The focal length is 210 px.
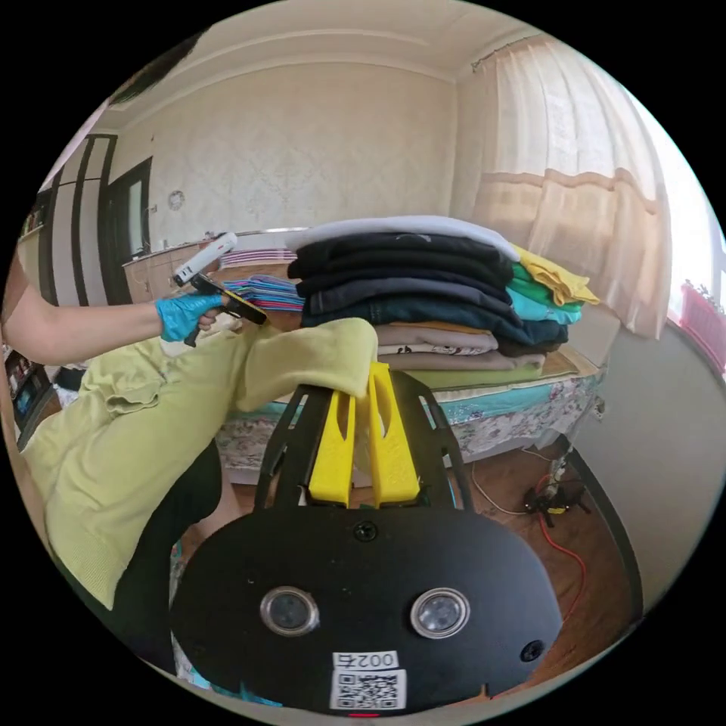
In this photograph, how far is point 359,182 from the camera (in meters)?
1.70

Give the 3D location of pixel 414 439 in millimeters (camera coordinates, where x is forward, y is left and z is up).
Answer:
(76, -18, -28)

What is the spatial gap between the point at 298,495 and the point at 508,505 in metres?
1.10

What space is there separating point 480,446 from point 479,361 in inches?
12.94

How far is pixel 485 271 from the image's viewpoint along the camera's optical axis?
0.30 metres

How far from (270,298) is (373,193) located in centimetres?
191.5

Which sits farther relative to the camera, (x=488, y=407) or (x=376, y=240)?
(x=488, y=407)

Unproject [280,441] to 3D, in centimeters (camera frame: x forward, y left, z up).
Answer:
(7.3, 3.2, -2.8)

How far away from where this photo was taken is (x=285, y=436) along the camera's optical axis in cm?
7.5

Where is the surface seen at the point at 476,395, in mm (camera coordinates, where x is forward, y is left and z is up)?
(479, -274, -73)

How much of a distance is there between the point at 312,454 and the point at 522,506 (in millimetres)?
1152

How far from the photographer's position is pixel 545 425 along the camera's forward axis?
0.66 metres

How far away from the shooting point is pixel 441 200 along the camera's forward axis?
185.2 centimetres

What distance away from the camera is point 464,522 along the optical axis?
4.4 centimetres

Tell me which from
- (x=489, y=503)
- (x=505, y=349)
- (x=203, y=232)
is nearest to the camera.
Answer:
(x=505, y=349)

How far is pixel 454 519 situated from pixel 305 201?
251.0 cm

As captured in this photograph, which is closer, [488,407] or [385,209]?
[488,407]

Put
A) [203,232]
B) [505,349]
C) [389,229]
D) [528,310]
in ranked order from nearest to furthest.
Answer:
[389,229]
[528,310]
[505,349]
[203,232]

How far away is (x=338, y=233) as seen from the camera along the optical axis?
27.6 cm

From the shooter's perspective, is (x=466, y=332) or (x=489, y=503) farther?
(x=489, y=503)

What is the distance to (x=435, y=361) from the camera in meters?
0.43

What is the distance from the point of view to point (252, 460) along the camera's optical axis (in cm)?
50.1

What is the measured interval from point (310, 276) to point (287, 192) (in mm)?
2245
